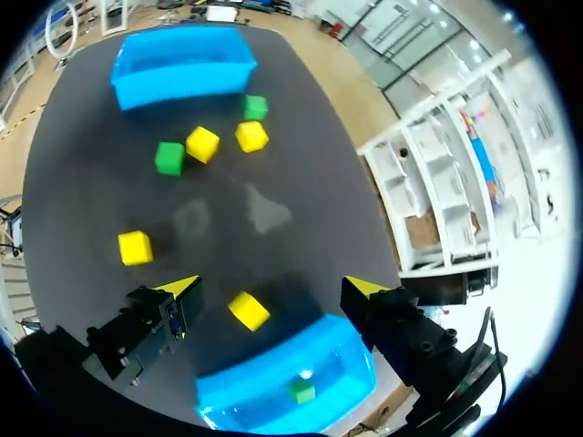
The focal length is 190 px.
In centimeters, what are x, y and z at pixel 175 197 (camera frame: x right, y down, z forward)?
(-13.0, -2.0, 21.4)

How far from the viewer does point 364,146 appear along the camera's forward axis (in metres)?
1.43

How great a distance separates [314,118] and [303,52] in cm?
214.4

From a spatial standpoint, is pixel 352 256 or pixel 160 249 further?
pixel 352 256

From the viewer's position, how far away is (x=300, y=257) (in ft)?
0.85

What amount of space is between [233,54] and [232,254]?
0.38 metres

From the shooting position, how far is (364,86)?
1.94 m

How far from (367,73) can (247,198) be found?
3.18m

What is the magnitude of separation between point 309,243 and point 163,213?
0.653ft

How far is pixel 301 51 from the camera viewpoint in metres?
1.64

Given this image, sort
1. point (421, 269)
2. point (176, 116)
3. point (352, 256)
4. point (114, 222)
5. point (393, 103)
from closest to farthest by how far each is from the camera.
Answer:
1. point (114, 222)
2. point (176, 116)
3. point (352, 256)
4. point (421, 269)
5. point (393, 103)

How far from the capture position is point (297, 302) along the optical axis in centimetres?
24.0

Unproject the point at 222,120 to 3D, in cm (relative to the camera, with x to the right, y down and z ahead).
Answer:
(-8.9, -14.4, 26.6)

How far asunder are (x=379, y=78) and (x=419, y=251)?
109.68 inches

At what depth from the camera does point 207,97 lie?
26.6 centimetres

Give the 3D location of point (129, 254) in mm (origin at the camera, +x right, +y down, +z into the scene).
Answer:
(-155, 43, 151)

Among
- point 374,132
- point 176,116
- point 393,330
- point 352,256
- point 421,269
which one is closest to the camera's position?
point 393,330

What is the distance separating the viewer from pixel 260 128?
10.00 inches

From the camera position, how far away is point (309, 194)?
11.44 inches

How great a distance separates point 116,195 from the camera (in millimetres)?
181

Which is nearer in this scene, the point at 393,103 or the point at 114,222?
the point at 114,222

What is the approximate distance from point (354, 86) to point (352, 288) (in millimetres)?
2493

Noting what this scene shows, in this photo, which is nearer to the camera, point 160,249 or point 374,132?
point 160,249
